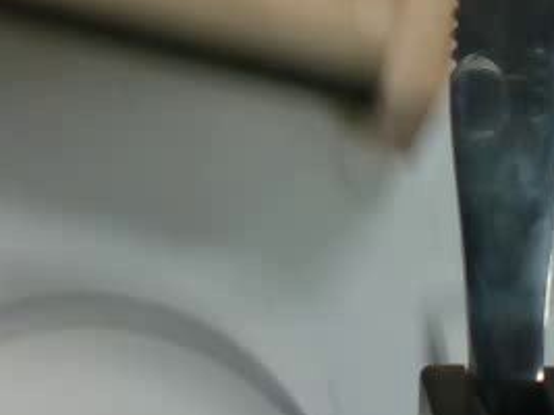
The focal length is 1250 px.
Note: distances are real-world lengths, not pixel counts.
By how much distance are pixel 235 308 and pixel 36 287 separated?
7.0cm

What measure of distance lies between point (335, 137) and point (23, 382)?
138mm

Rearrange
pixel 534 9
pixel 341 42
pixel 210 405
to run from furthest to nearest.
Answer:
pixel 210 405, pixel 341 42, pixel 534 9

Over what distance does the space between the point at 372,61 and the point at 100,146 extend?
13.9 cm

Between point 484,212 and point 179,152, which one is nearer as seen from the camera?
point 484,212

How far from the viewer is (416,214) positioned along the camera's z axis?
44.2 cm

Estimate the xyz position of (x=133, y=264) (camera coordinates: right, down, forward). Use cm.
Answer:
(-5.0, 2.0, 44.2)

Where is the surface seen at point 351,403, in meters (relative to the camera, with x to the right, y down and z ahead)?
(0.026, 0.068, 0.436)

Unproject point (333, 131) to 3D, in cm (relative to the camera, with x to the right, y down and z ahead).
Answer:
(2.0, -2.7, 44.6)

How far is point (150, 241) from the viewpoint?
443 mm

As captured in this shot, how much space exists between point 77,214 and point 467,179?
29.2 cm

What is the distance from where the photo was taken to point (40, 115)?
45.0 cm

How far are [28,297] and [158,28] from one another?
12.7cm

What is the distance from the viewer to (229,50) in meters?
0.363

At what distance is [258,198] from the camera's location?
1.458 feet

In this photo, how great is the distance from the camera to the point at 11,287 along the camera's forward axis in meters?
0.443

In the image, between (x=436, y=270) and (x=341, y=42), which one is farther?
(x=436, y=270)

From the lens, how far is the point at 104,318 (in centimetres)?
43.5

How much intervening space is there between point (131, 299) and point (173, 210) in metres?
0.035

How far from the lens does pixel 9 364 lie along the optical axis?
43.3cm

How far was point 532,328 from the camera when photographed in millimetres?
171

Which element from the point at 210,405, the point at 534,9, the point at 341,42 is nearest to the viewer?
the point at 534,9

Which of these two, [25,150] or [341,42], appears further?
[25,150]
